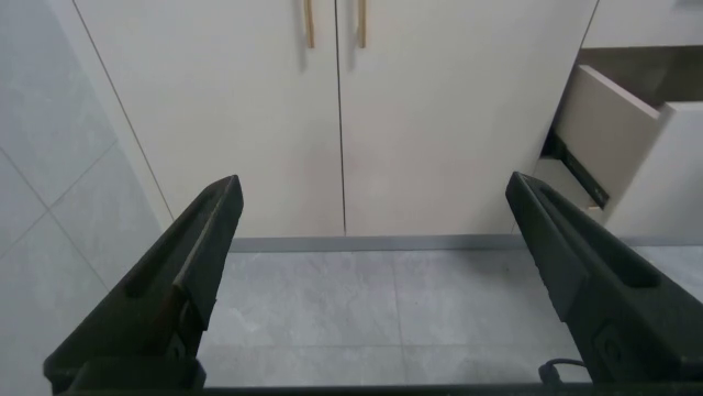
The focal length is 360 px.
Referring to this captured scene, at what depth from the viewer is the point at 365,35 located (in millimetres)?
552

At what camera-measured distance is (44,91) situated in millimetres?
527

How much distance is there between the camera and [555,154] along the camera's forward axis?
69.7 cm

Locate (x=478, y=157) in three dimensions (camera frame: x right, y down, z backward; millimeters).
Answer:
(263, -92, -732)

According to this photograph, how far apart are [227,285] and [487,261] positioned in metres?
0.674

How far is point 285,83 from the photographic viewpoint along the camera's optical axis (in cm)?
62.5

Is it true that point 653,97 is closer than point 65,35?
No

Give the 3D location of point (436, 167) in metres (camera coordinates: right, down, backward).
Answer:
(0.181, -0.073, -0.748)

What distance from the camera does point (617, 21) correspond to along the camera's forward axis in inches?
22.30

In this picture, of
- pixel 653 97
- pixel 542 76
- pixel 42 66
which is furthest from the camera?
pixel 653 97

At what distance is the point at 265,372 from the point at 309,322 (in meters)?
0.140

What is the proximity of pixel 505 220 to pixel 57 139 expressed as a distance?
2.903ft

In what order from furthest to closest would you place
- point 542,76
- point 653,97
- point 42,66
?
point 653,97 → point 542,76 → point 42,66

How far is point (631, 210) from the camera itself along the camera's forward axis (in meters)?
0.544

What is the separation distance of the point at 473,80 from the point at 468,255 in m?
0.502

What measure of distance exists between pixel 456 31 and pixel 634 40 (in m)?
0.301

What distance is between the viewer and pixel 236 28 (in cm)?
56.4

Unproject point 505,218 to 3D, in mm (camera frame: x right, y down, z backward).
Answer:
(367, 36, -839)

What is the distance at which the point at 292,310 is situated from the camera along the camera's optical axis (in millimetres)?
838

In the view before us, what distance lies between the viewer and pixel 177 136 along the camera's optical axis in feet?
2.260

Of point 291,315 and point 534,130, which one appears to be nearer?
point 534,130

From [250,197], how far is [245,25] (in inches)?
14.00
